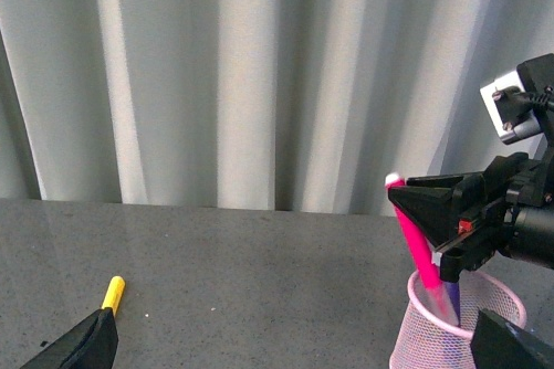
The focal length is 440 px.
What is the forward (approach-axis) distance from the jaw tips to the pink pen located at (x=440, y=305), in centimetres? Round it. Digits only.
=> 21
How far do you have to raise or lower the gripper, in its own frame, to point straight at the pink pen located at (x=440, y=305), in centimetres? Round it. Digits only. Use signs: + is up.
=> -16
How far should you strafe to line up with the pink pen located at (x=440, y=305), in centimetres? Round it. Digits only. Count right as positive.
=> 15
